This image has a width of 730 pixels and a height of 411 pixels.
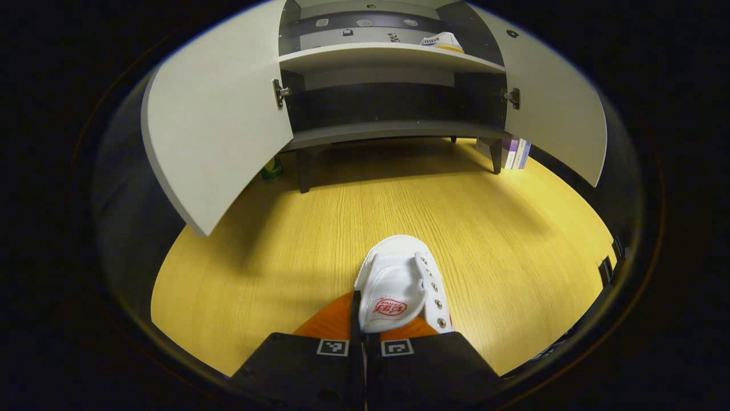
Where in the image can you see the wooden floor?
(285, 257)

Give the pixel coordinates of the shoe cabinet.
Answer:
(388,57)

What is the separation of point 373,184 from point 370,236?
0.147 m

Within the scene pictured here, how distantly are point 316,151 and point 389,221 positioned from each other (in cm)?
20.6

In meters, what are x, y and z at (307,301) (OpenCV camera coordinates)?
(-0.070, 0.131, 0.189)

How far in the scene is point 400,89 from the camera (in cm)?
42.9

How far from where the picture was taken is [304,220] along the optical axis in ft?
1.005

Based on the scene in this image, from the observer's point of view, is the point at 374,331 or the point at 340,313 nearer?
the point at 374,331

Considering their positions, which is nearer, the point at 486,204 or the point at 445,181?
the point at 486,204

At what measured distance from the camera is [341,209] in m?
0.320

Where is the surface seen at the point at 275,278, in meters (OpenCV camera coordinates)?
(-0.124, 0.113, 0.216)

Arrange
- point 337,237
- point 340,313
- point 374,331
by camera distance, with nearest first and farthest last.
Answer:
point 374,331 < point 340,313 < point 337,237

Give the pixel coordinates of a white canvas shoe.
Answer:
(402, 282)

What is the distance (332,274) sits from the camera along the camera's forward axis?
0.718 ft

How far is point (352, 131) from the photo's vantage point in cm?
28.3

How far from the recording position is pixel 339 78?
0.398 metres

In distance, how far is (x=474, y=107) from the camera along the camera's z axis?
368 mm

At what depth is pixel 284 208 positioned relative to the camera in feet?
1.102

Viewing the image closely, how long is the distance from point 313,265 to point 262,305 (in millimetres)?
101

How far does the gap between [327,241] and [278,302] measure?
0.125 metres
